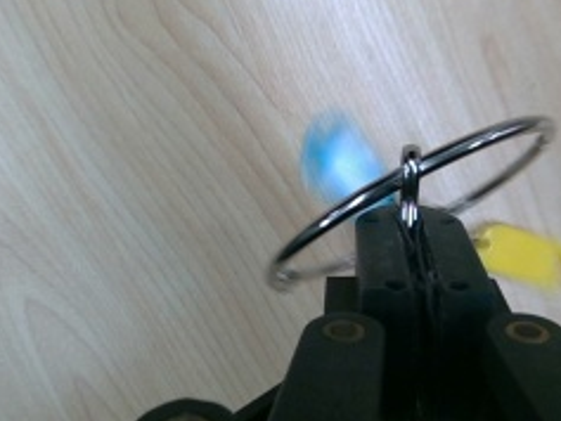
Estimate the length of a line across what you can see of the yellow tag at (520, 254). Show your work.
Actual size ~ 2.3 cm
Edge pixels: (512, 280), (528, 231)
Size in the image = sqrt((528 - 512)**2 + (280 - 231)**2) = 52 px
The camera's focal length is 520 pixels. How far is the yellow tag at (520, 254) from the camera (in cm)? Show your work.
Depth = focal length * actual size / size in the image = 520 * 2.3 / 52 = 23.0 cm
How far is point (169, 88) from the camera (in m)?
0.209
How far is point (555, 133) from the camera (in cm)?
22.4
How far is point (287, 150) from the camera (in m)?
0.215
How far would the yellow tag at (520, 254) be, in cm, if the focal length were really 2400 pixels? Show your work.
Depth = focal length * actual size / size in the image = 2400 * 2.3 / 52 = 106.2 cm
